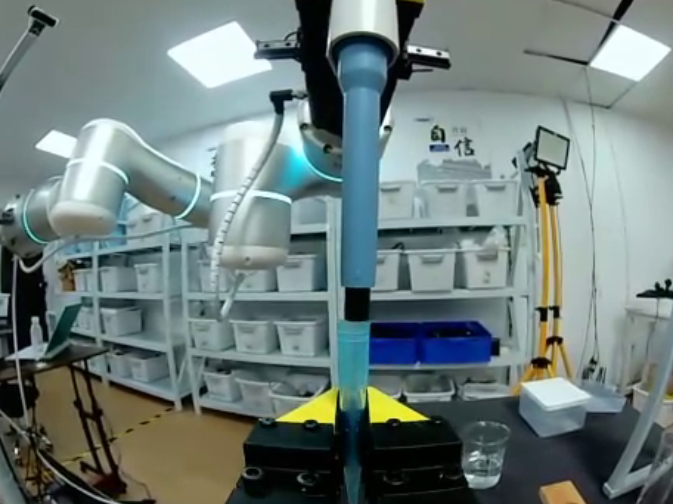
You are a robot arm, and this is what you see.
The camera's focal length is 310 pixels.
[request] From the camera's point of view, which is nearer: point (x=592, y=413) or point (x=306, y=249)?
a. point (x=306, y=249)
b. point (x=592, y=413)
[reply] b
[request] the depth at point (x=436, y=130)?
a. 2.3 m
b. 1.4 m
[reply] a
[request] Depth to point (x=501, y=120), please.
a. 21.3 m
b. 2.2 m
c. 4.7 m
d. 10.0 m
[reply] b
